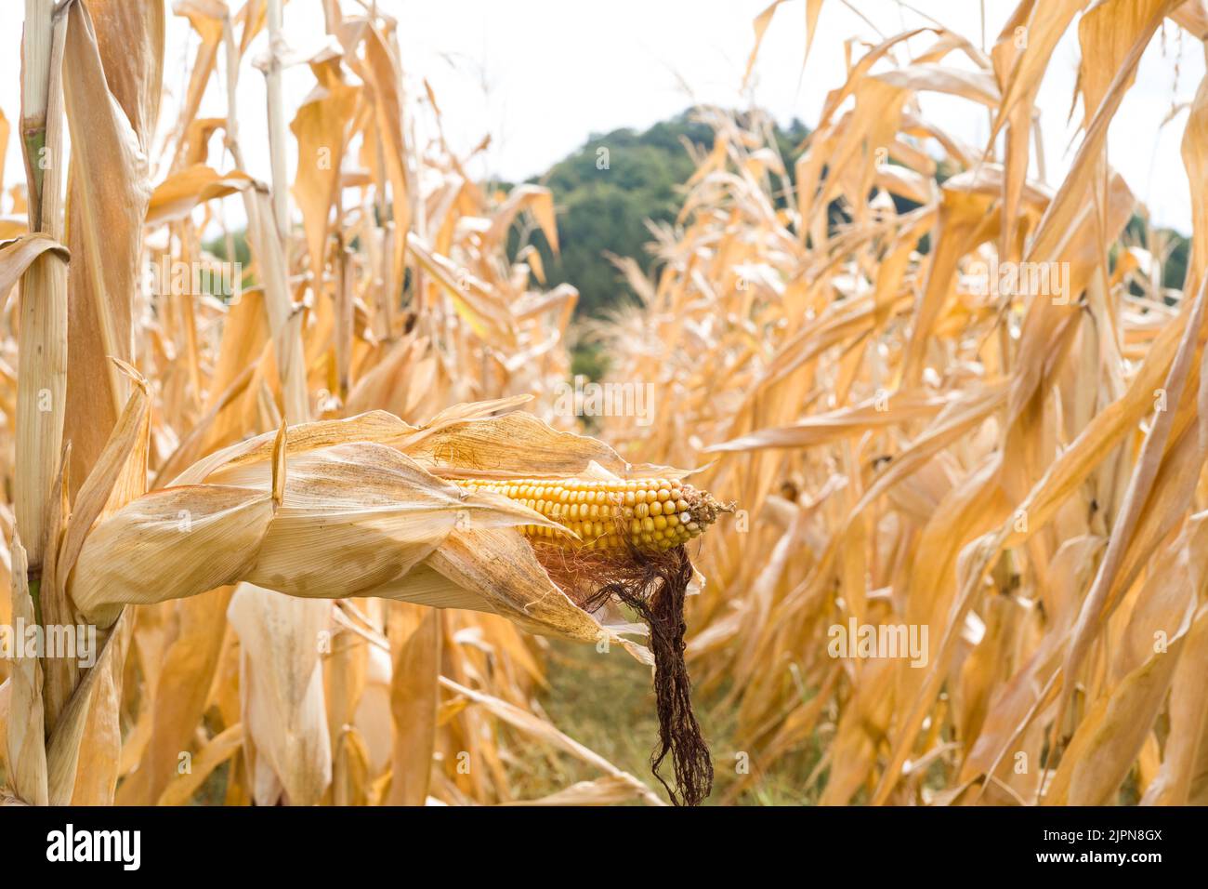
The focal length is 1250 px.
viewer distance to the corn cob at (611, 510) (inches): 22.8
